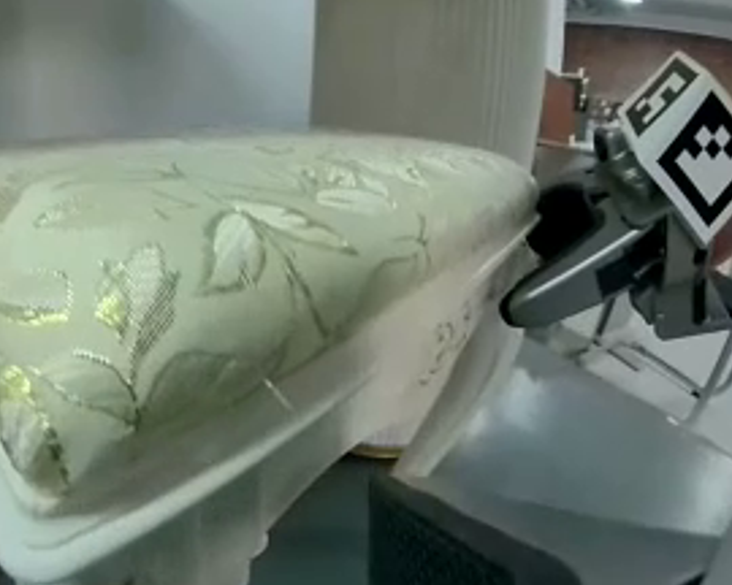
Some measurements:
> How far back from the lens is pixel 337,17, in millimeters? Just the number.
422
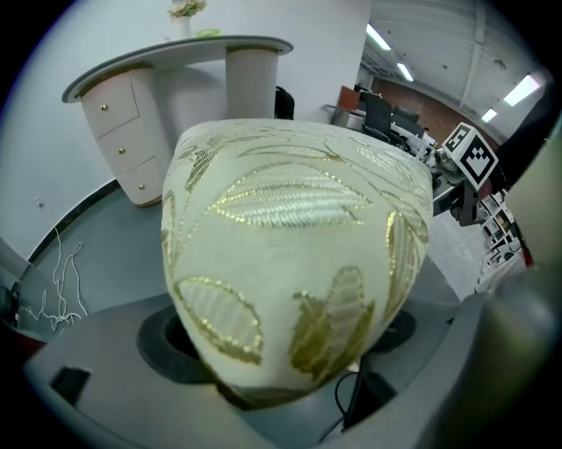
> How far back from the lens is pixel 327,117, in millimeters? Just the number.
1442
